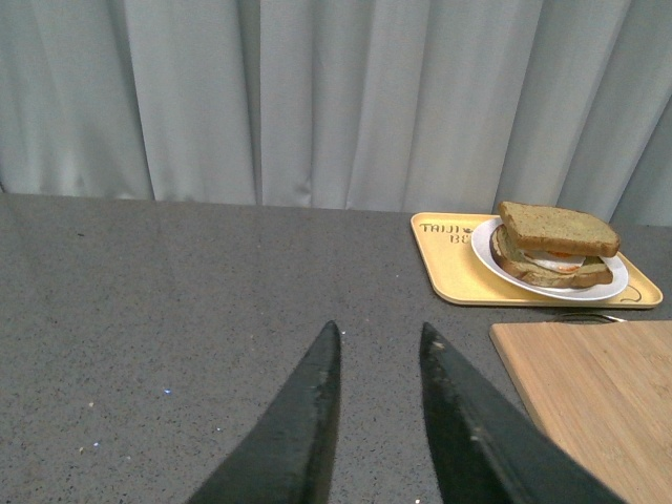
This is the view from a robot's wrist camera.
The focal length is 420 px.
Q1. Depth check: is the spot at pixel (154,386) in front of the spot at pixel (440,151) from the camera's point of view?
A1. Yes

Q2. Depth check: is the spot at pixel (56,147) in front of the spot at pixel (374,32) from the camera's point of view?
A2. No

Q3. What's the depth to the spot at pixel (80,91)? (in inches)
A3. About 24.5 in.

Q4. the depth at the spot at pixel (571,79)? (in inches)
A4. The depth is 24.3 in.

Q5. Does the spot at pixel (257,197) lie beyond 50 in of the camera?
A5. No

Q6. The spot at pixel (257,197) from the spot at pixel (154,386), distance? (in inches)
A6. Straight line: 16.1 in.

Q7. how far away is the spot at pixel (571,79) from the spot at pixel (80,91)
(in inches)
A7. Roughly 28.8 in in a straight line.

